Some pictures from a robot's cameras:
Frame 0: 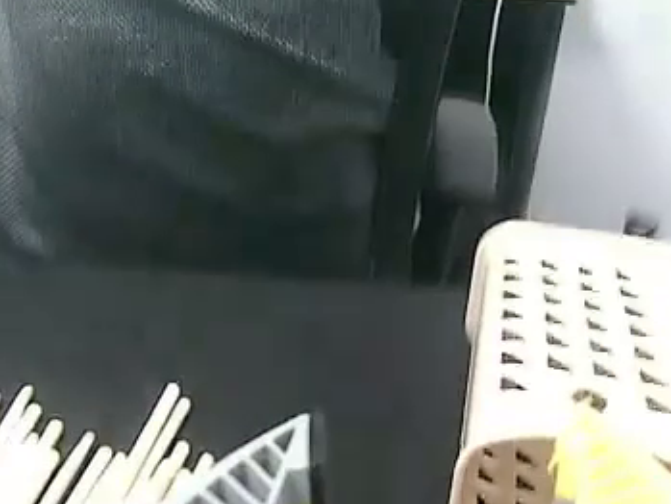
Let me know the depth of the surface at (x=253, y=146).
68.9 cm.

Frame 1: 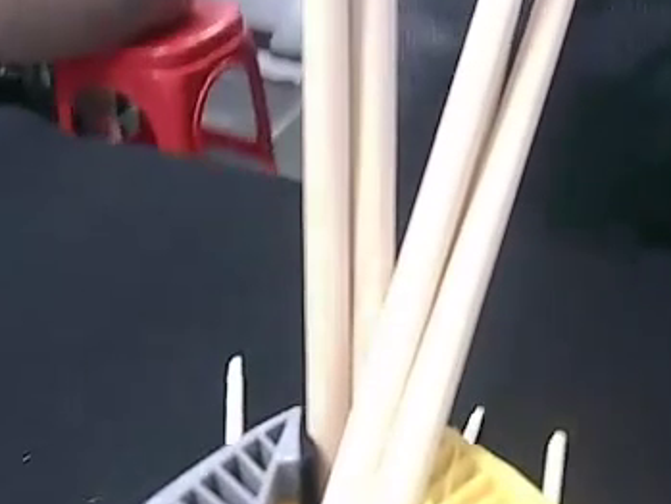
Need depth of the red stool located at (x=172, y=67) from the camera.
137.4 cm.

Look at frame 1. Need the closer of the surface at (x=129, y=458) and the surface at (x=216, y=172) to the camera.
The surface at (x=129, y=458).

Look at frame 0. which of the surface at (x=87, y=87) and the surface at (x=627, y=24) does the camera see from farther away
The surface at (x=627, y=24).

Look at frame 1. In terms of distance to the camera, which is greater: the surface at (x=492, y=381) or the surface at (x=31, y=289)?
The surface at (x=31, y=289).

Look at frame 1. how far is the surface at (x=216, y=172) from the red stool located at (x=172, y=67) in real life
93.5 cm.

